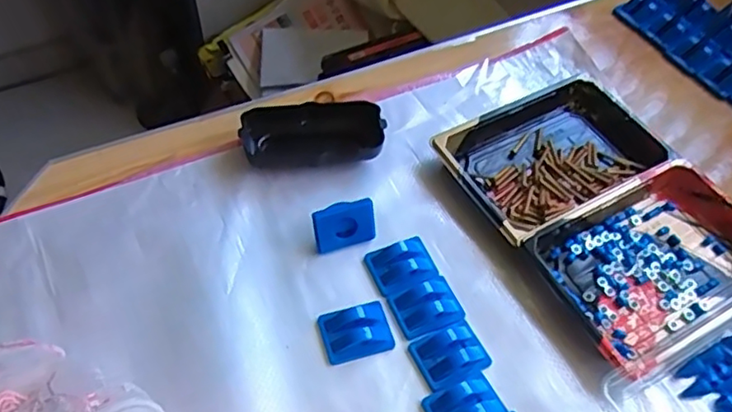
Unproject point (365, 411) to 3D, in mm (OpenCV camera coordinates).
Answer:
(-1, 126, 377)

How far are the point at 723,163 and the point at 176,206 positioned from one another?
469 millimetres

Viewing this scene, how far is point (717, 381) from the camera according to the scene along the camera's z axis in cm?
39.8

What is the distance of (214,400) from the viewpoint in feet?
1.232

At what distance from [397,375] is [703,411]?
19.0 centimetres

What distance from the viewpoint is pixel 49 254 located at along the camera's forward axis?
420 millimetres

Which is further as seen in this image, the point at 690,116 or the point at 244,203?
the point at 690,116

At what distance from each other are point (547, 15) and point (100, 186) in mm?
450

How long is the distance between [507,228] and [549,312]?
64 mm

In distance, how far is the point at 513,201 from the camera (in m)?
0.469

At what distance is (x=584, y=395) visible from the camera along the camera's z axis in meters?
0.391

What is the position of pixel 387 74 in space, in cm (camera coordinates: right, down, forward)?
(1.9, -11.9, 54.6)

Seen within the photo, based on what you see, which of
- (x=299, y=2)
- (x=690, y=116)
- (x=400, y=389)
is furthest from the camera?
(x=299, y=2)

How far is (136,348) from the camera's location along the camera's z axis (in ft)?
1.282

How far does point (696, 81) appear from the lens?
57.5cm

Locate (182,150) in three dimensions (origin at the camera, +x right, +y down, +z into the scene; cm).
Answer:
(-14.9, -4.5, 48.2)

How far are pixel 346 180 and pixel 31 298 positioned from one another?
0.768ft

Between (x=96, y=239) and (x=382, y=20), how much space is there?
903mm

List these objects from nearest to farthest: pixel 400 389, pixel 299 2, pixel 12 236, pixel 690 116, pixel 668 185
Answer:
pixel 400 389 → pixel 12 236 → pixel 668 185 → pixel 690 116 → pixel 299 2

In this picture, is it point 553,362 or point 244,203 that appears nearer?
point 553,362

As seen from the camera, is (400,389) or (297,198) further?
(297,198)

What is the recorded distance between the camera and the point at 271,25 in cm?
119.1

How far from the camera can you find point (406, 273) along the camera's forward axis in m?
0.418
